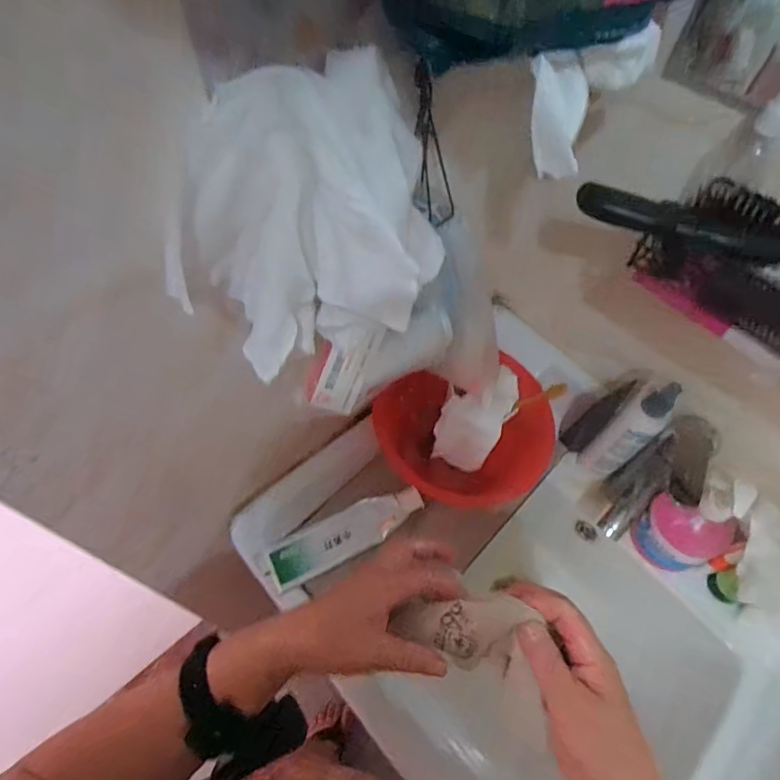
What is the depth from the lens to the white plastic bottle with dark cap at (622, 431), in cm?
57.7
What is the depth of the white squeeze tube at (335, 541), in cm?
55.4
